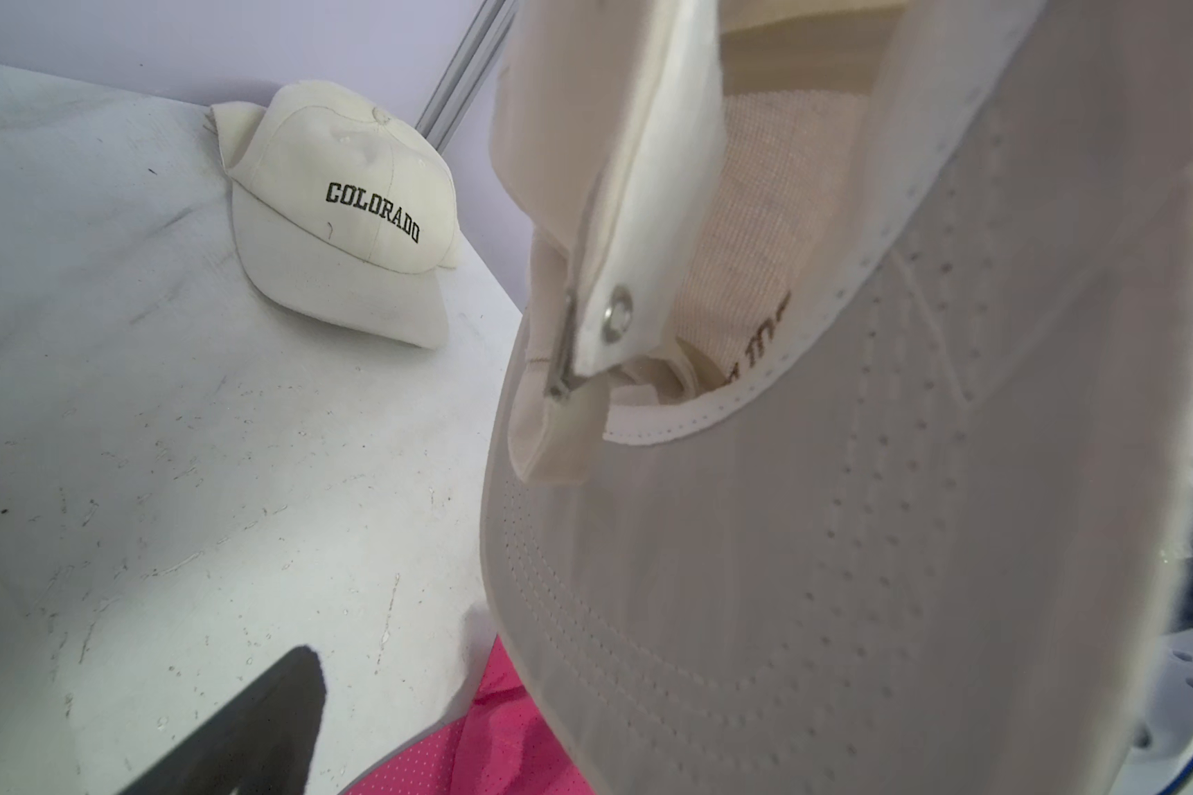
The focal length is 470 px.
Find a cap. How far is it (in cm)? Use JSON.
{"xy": [344, 206], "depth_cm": 37.3}
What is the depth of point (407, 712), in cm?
25.7
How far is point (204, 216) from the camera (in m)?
0.34
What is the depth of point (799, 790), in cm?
7.0
